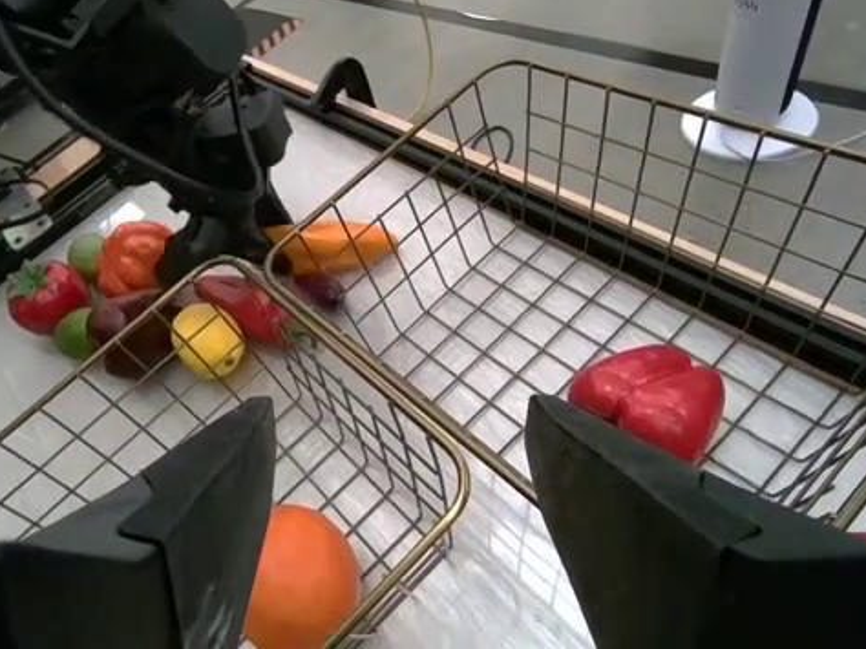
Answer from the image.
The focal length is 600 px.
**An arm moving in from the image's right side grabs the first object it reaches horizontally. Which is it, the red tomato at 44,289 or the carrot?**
the carrot

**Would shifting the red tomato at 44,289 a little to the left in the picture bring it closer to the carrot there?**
no

